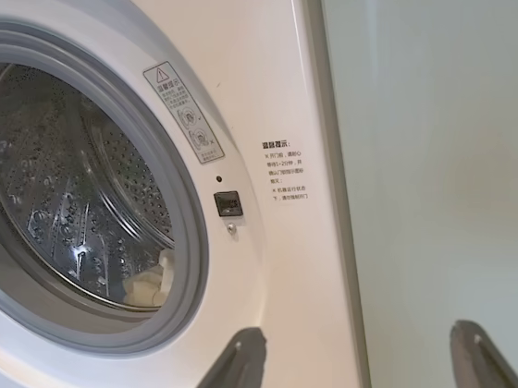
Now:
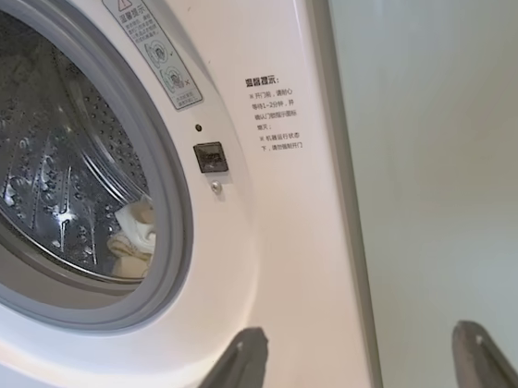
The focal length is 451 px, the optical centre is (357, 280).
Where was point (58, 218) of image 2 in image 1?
[75, 250]
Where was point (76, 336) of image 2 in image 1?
[92, 359]
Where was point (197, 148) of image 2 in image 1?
[217, 195]
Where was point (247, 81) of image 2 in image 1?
[263, 144]
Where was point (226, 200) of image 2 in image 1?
[239, 240]
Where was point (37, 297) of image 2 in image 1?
[58, 322]
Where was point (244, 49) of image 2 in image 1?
[262, 118]
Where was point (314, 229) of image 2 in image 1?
[316, 266]
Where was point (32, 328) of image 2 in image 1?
[51, 350]
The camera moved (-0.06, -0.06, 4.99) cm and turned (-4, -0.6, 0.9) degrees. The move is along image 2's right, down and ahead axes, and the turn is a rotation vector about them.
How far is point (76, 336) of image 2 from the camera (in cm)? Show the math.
In image 1: (92, 359)
Lens distortion: small
Without the rotation = (92, 359) rotated by (4, 0.6, -0.9) degrees = (102, 331)
Disparity in x = 102 − 76 = 26 px
Pixels from centre = 102 − 357 = -255 px
Depth = (focal length × move right − pixels from centre × move ahead) / disparity = (451 × (-0.06) − (-255) × 4.99) / 26 = (-27.06 − (-1272.45)) / 26 = 1245.39 / 26 = 47.9 cm
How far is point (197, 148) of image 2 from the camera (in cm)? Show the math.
In image 1: (217, 195)
Lens distortion: small
Without the rotation = (217, 195) rotated by (4, 0.6, -0.9) degrees = (218, 164)
Disparity in x = 218 − 197 = 21 px
Pixels from centre = 218 − 357 = -139 px
Depth = (focal length × move right − pixels from centre × move ahead) / disparity = (451 × (-0.06) − (-139) × 4.99) / 21 = (-27.06 − (-693.61)) / 21 = 666.55 / 21 = 31.7 cm
